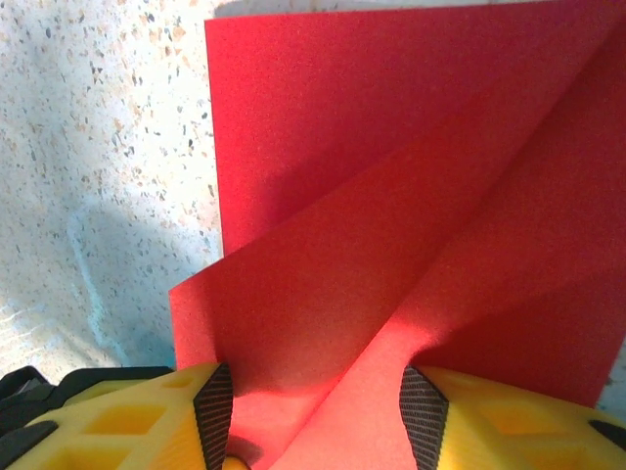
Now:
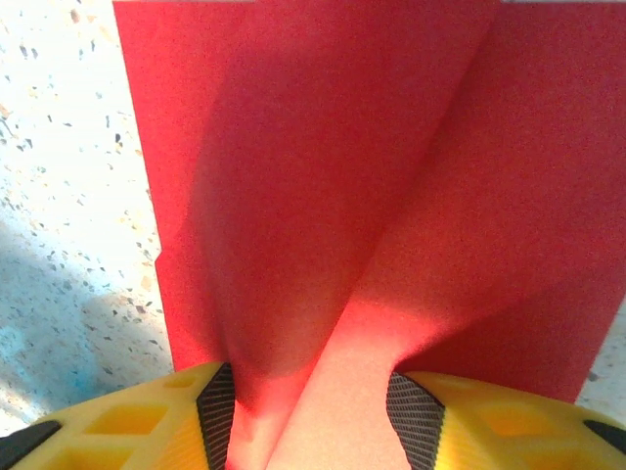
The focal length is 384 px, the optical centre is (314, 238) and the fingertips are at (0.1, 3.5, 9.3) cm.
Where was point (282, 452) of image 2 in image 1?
[304, 439]
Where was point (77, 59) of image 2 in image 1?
[167, 82]
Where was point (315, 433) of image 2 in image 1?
[335, 421]
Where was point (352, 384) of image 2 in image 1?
[370, 372]
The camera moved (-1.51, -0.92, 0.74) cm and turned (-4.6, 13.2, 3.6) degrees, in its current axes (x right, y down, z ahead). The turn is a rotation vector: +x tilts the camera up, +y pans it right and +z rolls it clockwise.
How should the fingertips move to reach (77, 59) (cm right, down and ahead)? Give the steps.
In image 1: (167, 82)
Lens distortion: small
Without the rotation = (167, 82) rotated by (4.6, -13.2, -3.6) degrees = (32, 35)
Parallax in x = 32 − 77 = -45 px
Pixels from centre = 32 − 314 = -282 px
Depth = (focal length × move right − pixels from centre × move ahead) ÷ parallax = (384 × (-1.51) − (-282) × 0.74) ÷ (-45) = (-579.84 − (-208.68)) ÷ (-45) = -371.16 ÷ (-45) = 8.2 cm
Right of the camera = (x − centre x) × depth ÷ focal length = (77 − 314) × 8.2 ÷ 384 = -5.1 cm
Down from the camera = (y − centre y) × depth ÷ focal length = (59 − 238) × 8.2 ÷ 384 = -3.8 cm
From the fingertips = (right, down, depth) − fingertips = (-5.1, -3.8, 8.2) − (0.1, 3.5, 9.3) = (-5.2, -7.3, -1.1) cm
Between the fingers? no
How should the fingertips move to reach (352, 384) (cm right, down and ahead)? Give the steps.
In image 1: (370, 372)
Lens distortion: small
Without the rotation = (370, 372) rotated by (4.6, -13.2, -3.6) degrees = (288, 336)
Parallax in x = 288 − 352 = -64 px
Pixels from centre = 288 − 314 = -26 px
Depth = (focal length × move right − pixels from centre × move ahead) ÷ parallax = (384 × (-1.51) − (-26) × 0.74) ÷ (-64) = (-579.84 − (-19.24)) ÷ (-64) = -560.6 ÷ (-64) = 8.8 cm
Right of the camera = (x − centre x) × depth ÷ focal length = (352 − 314) × 8.8 ÷ 384 = 0.9 cm
Down from the camera = (y − centre y) × depth ÷ focal length = (384 − 238) × 8.8 ÷ 384 = 3.3 cm
From the fingertips = (right, down, depth) − fingertips = (0.9, 3.3, 8.8) − (0.1, 3.5, 9.3) = (0.8, -0.2, -0.5) cm
Between the fingers? yes
